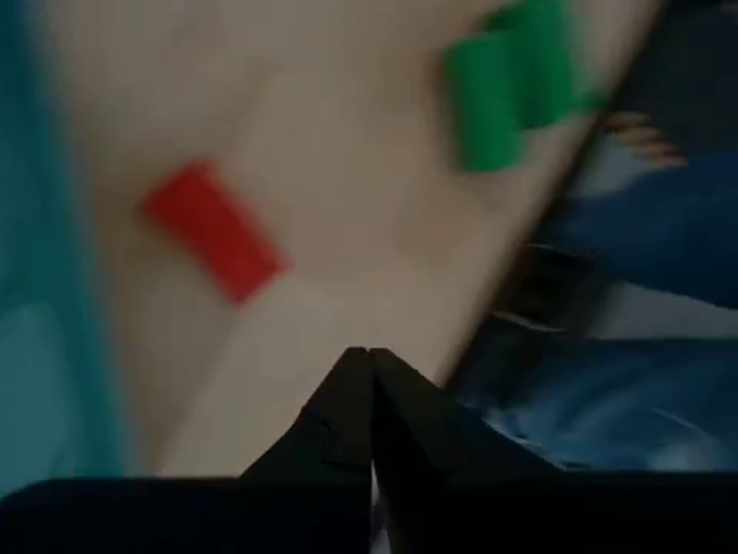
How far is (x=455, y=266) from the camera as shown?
0.919 feet

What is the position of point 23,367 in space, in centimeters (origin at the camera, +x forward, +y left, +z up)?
(18.3, 13.6, -3.5)

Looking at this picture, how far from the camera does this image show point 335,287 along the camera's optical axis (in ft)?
0.814

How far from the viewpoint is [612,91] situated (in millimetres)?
311

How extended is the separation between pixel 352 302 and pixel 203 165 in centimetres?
9.8

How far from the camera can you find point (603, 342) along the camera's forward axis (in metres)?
0.263

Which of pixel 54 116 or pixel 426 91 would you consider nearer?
pixel 54 116

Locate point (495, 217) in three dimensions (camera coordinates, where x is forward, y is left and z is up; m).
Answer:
(0.287, -0.070, 0.033)

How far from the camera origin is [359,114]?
9.39 inches

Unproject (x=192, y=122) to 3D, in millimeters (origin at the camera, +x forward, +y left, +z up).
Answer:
(204, 74, 65)

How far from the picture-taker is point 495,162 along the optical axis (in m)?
0.246

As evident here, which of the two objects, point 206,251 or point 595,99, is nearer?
point 206,251

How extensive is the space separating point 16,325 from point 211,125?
0.112 meters

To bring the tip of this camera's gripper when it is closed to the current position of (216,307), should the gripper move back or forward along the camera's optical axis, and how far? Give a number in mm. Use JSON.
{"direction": "forward", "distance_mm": 111}

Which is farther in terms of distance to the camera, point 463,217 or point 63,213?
point 463,217

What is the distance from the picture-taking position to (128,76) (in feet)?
0.622

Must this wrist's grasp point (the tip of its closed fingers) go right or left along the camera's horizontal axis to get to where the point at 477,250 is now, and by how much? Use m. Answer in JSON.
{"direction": "right", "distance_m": 0.060}

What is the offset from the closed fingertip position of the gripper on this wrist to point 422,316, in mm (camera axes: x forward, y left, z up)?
(165, -28, -1)

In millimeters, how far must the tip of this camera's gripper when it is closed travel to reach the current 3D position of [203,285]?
131

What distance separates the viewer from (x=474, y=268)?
28.6cm

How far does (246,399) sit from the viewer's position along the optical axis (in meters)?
0.235

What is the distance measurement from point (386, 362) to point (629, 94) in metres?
0.300

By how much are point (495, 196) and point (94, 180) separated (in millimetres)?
203

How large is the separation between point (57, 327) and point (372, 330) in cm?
14.6

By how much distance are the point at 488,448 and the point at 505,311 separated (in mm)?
226
